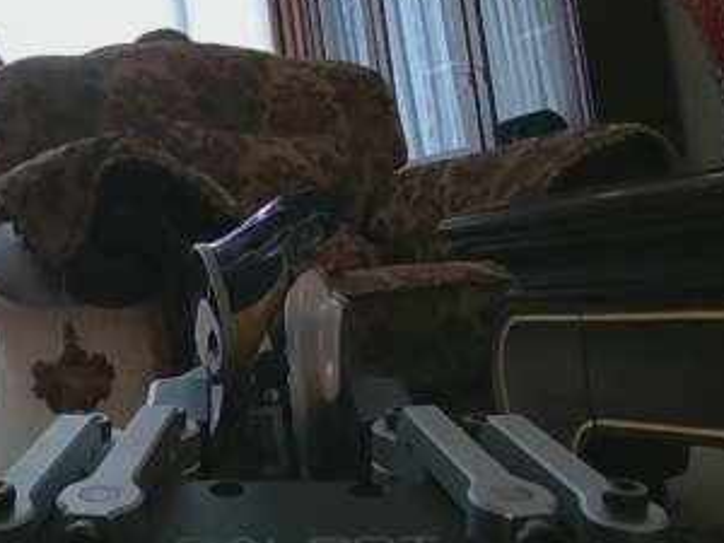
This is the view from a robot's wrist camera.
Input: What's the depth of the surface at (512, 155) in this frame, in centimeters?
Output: 182.6
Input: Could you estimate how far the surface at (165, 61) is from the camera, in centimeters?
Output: 193.4
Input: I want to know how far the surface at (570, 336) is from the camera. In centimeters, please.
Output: 89.1
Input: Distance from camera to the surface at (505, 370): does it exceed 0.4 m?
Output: yes
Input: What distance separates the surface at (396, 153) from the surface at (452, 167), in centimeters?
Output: 26.8
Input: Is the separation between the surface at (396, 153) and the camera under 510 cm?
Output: yes
